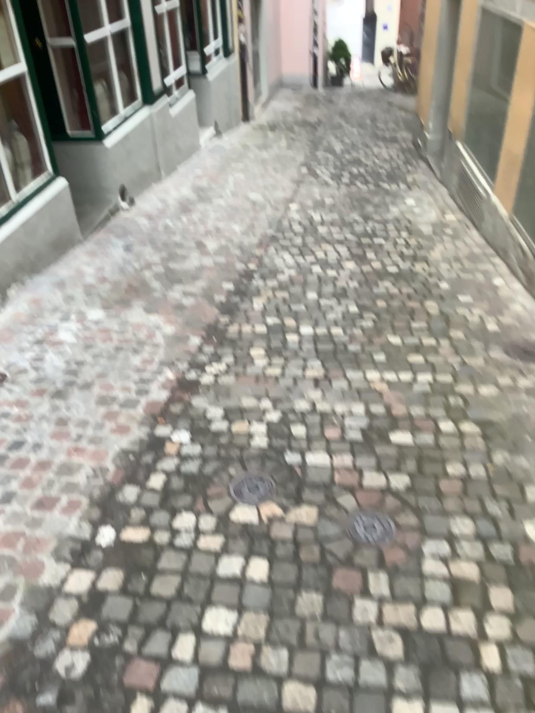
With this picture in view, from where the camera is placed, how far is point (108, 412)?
2.79m

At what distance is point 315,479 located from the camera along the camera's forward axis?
242cm

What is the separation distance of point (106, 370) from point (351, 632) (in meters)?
1.90

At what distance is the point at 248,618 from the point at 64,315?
2416 mm

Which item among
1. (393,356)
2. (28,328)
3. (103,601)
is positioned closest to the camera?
(103,601)

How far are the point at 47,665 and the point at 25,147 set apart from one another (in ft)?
12.0

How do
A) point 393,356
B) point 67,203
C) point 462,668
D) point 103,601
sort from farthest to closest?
point 67,203
point 393,356
point 103,601
point 462,668

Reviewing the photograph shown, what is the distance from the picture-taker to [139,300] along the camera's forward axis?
393cm

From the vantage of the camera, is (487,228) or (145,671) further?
(487,228)

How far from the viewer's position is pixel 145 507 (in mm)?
2264

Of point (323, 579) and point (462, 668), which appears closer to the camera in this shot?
point (462, 668)

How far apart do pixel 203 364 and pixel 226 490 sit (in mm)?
968

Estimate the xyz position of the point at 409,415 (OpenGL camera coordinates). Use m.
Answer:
(0.66, -0.31, -2.75)

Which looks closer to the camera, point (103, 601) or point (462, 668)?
point (462, 668)

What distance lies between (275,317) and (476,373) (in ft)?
4.06

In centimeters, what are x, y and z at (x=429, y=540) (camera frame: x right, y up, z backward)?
(57, -67, -209)

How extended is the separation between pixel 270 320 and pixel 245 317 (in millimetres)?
165

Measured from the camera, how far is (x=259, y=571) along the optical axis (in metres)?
1.97

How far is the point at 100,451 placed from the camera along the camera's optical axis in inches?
100

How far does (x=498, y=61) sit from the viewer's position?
455 cm

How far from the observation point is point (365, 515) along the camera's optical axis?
7.23 feet

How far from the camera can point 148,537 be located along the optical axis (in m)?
2.13

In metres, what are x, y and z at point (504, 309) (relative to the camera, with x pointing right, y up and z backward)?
(1.52, 0.25, -3.79)
